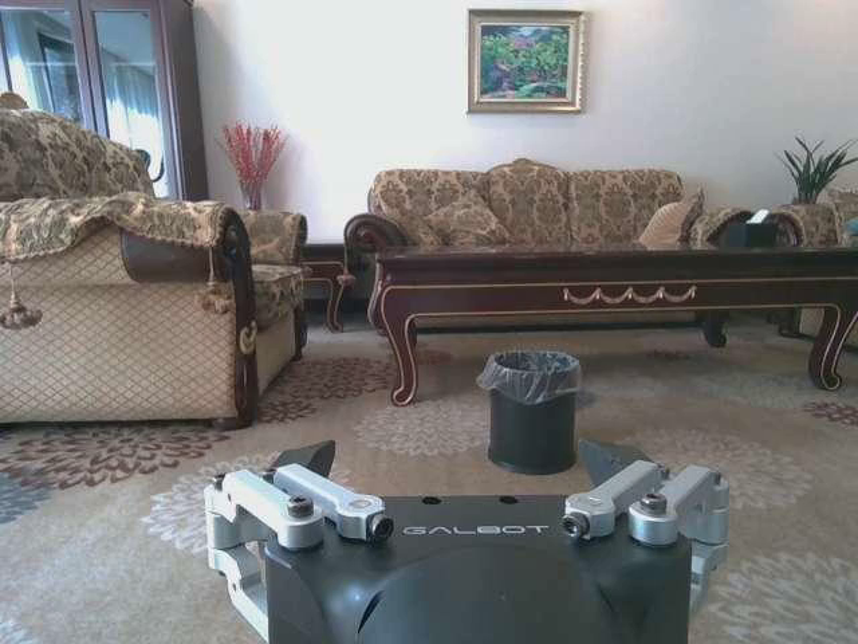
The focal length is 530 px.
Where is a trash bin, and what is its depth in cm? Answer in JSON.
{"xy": [531, 385], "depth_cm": 122.9}
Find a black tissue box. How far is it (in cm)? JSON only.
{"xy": [740, 235], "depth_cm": 194.0}
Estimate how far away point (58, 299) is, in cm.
143.2
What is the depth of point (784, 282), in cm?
177.6
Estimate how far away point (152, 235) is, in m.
1.305
